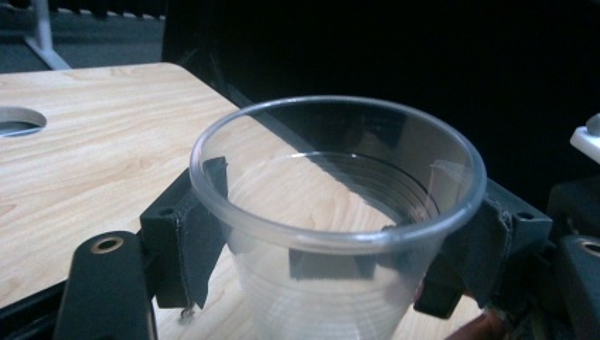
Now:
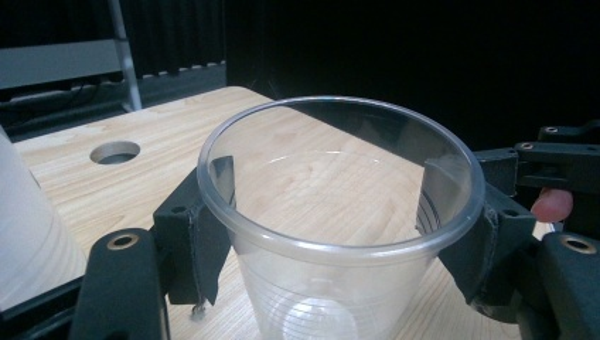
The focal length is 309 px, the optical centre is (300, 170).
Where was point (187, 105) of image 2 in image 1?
[113, 76]
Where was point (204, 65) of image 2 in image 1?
[139, 16]
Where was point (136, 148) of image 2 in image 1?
[41, 119]
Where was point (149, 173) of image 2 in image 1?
[55, 154]
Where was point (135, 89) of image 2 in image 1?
[45, 25]
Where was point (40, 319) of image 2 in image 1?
on the gripper
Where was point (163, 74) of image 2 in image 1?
[85, 13]
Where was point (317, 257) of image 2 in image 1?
moved
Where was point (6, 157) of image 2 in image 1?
out of view
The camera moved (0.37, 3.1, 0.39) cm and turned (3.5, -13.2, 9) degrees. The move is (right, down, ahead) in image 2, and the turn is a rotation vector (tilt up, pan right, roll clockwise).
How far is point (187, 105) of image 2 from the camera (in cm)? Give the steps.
Match in image 1: (113, 76)
Lens distortion: small
Without the rotation = (113, 76) rotated by (-3.5, 13.2, -9) degrees = (192, 126)
Disparity in y = 126 - 105 = 21 px
Pixels from centre = 126 - 170 = -44 px
Depth = (focal length · move down - pixels from centre · move ahead) / disparity = (309 · 3.1 - (-44) · 0.39) / 21 = (957.9 - (-17.16)) / 21 = 975.06 / 21 = 46.4 cm
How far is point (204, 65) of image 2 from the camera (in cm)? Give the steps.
Match in image 1: (139, 16)
Lens distortion: small
Without the rotation = (139, 16) rotated by (-3.5, 13.2, -9) degrees = (206, 70)
Disparity in y = 70 - 65 = 5 px, too small to triangulate
Depth by eye ≈ 236.6 cm
